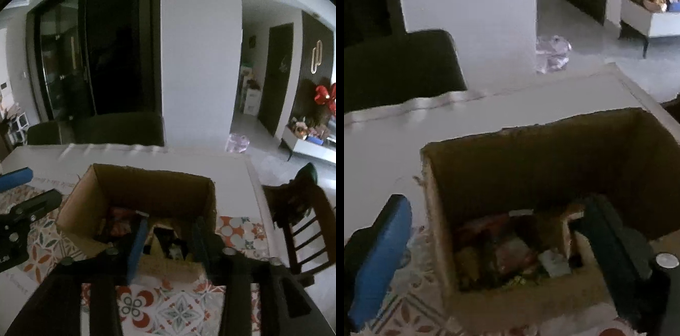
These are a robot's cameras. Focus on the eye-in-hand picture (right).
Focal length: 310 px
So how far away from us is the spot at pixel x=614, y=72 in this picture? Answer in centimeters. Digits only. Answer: 64.5
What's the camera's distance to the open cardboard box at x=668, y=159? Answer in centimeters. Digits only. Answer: 28.8
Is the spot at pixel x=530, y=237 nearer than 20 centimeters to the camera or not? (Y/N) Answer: N
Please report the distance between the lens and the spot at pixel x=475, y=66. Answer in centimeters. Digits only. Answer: 143.1
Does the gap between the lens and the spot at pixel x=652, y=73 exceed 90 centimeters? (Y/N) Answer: Y
